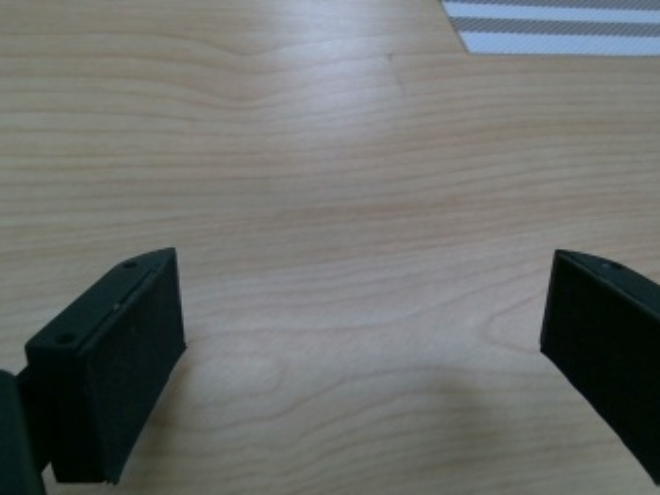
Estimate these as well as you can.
Is the surface at (430, 413) more distant from the camera than 51 mm?
yes
Is the surface at (597, 67) more distant from the camera than 300 mm?
no
Is the surface at (275, 91) more distant from the camera than 100 mm?
yes
Is the surface at (36, 81) more distant from the camera than 60 mm?
yes
Is the surface at (467, 415) more distant from the camera than 200 mm?
no
Is the surface at (1, 93) more distant from the camera than 200 mm?
no
How far does the camera sit from the surface at (151, 359)?
~78 mm
